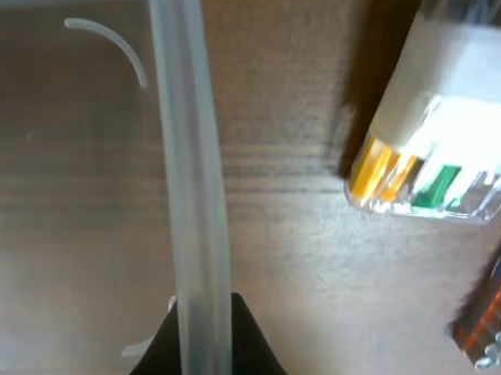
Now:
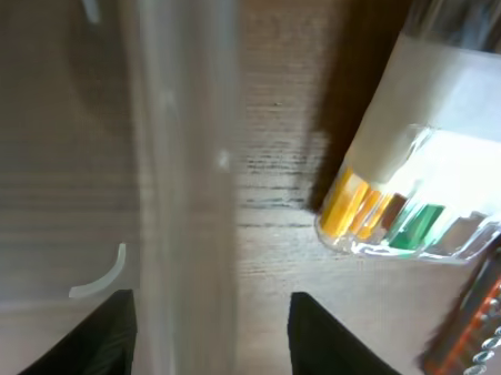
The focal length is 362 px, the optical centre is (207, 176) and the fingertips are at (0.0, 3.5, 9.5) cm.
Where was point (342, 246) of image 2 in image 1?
[369, 206]
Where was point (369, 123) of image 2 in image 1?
[390, 93]
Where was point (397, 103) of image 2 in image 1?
[413, 73]
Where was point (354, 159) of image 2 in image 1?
[377, 126]
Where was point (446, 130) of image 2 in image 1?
[457, 96]
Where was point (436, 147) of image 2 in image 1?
[448, 112]
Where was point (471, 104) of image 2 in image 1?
[478, 73]
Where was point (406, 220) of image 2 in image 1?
[425, 180]
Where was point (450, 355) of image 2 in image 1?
[481, 322]
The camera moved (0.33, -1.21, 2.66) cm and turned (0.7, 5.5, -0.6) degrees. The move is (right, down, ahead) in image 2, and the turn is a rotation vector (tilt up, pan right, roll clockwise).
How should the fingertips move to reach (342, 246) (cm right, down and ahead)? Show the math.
Match in image 1: (369, 206)
Lens distortion: small
Corrected for the turn = (369, 206) rotated by (-0.7, -5.5, 0.6) degrees = (329, 211)
Disparity in y = 211 - 246 = -35 px
Pixels from centre = 211 - 176 = 35 px
Depth = (focal length * move down - pixels from centre * move ahead) / disparity = (362 * (-1.21) - 35 * 2.66) / (-35) = (-438.02 - 93.1) / (-35) = -531.12 / (-35) = 15.2 cm
Right of the camera = (x - centre x) * depth / focal length = (342 - 207) * 15.2 / 362 = 5.7 cm
Down from the camera = (y - centre y) * depth / focal length = (246 - 176) * 15.2 / 362 = 2.9 cm
From the fingertips = (right, down, depth) - fingertips = (5.7, 2.9, 15.2) - (0.0, 3.5, 9.5) = (5.7, -0.6, 5.7) cm
Between the fingers? no
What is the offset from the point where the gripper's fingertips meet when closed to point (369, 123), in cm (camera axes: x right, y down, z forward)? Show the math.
Match in image 1: (390, 93)
Lens distortion: small
Corrected for the turn = (390, 93) rotated by (-0.7, -5.5, 0.6) degrees = (349, 103)
Disparity in x = 349 - 369 = -20 px
Pixels from centre = 349 - 207 = 142 px
Depth = (focal length * move right - pixels from centre * move ahead) / disparity = (362 * 0.33 - 142 * 2.66) / (-20) = (119.46 - 377.72) / (-20) = -258.26 / (-20) = 12.9 cm
Right of the camera = (x - centre x) * depth / focal length = (369 - 207) * 12.9 / 362 = 5.8 cm
Down from the camera = (y - centre y) * depth / focal length = (123 - 176) * 12.9 / 362 = -1.9 cm
From the fingertips = (right, down, depth) - fingertips = (5.8, -1.9, 12.9) - (0.0, 3.5, 9.5) = (5.8, -5.4, 3.4) cm
Between the fingers? no
